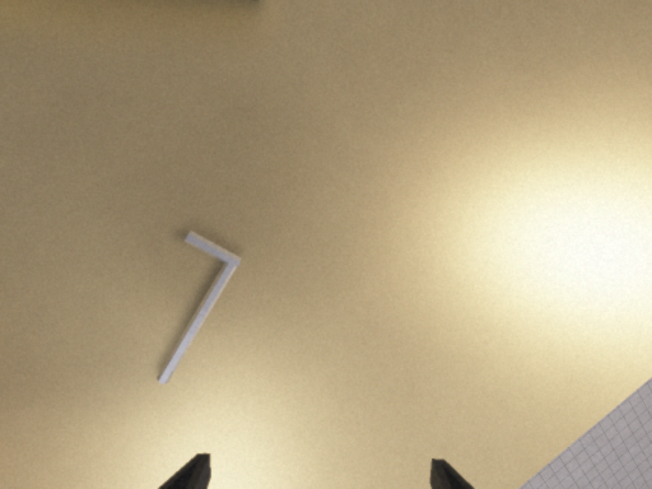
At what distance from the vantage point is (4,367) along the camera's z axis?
5.94 inches

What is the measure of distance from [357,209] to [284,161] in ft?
0.115

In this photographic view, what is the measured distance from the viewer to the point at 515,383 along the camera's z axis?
20.2cm

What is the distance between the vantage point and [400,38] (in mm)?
162

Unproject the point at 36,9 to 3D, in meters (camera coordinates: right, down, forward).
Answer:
(-0.094, -0.076, 0.135)

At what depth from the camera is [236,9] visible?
0.486 ft

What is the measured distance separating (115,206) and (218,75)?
0.060m

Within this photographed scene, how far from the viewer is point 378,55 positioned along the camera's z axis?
162mm

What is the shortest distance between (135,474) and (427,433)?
5.01 inches

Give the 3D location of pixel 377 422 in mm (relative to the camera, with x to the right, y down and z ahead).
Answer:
(23, 80, 188)

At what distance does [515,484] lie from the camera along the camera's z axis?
0.212 meters

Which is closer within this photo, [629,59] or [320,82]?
[320,82]

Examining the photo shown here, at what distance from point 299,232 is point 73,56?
0.098 m

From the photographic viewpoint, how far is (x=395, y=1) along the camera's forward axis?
16.0 centimetres

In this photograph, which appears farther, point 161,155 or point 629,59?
point 629,59

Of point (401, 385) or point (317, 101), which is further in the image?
point (401, 385)

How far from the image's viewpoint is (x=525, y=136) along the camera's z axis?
0.181m
